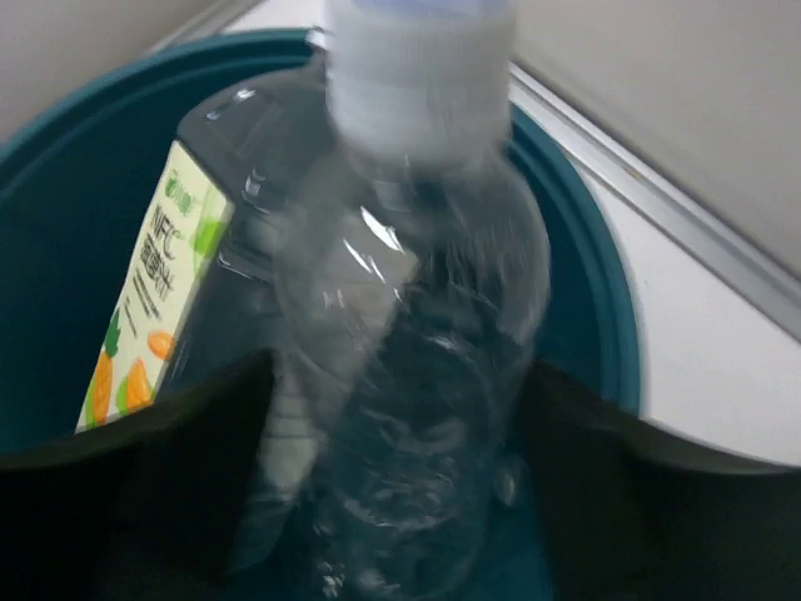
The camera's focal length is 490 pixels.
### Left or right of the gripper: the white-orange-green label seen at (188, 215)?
Left.

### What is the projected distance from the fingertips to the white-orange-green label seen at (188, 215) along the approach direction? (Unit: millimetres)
Roughly 35 millimetres.

